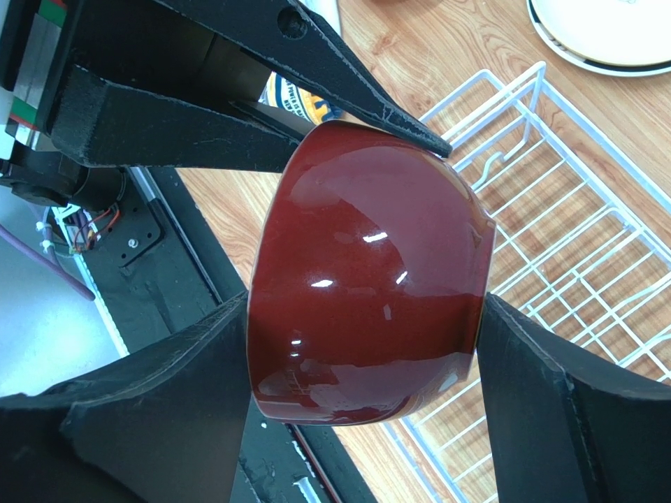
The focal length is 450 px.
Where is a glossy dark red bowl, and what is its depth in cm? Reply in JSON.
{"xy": [375, 253], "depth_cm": 12.5}
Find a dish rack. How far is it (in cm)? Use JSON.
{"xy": [593, 276], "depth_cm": 41.7}
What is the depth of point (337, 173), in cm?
13.3
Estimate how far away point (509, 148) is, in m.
0.457
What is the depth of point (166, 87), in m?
0.123
